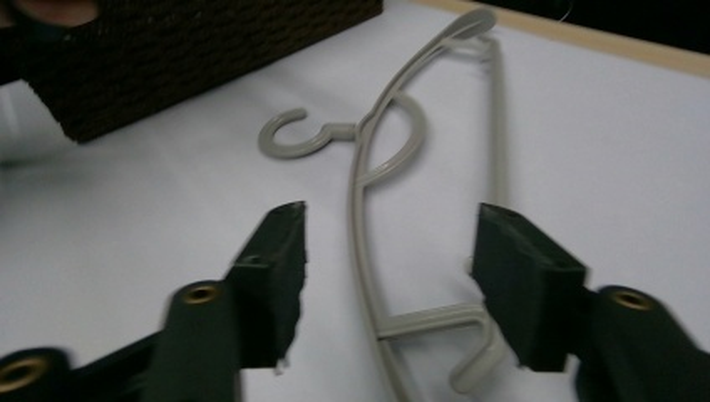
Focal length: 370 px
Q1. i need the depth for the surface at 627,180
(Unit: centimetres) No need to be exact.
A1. 23 centimetres.

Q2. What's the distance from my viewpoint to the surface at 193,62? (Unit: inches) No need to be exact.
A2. 14 inches.

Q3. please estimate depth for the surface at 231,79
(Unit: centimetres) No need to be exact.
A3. 38 centimetres.

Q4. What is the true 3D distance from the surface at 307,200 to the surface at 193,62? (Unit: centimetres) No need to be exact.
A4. 20 centimetres.

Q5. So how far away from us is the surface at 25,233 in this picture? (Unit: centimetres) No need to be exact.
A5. 26 centimetres.

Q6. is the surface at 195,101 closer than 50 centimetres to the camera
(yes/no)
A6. Yes.

